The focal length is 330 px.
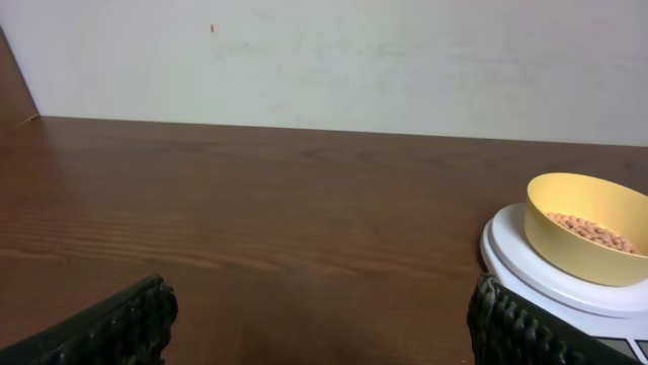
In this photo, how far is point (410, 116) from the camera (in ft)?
1.966

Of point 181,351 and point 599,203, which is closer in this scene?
point 181,351

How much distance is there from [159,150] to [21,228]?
0.680 feet

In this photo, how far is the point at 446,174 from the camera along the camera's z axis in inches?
19.43

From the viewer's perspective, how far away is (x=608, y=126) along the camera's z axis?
59.9 centimetres

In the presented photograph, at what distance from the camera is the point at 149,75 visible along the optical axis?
57.5cm

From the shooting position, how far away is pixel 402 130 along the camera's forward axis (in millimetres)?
613

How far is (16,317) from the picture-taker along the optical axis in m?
0.261

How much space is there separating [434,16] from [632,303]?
1.472 ft

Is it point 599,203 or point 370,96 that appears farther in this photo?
point 370,96

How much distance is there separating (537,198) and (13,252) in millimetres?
521

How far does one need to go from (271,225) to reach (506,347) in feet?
1.023

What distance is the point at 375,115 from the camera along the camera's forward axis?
600 mm

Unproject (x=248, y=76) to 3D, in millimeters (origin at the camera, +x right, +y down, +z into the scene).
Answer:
(-136, -186, 571)

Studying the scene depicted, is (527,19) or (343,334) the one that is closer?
(343,334)

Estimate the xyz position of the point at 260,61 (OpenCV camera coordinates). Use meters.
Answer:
(-0.113, -0.207, 0.557)

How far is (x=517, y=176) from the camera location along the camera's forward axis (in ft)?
1.630

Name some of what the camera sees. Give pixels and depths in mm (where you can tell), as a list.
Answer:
- pale wall (324, 61): 556 mm
- scale (527, 268): 285 mm
- bowl (589, 240)
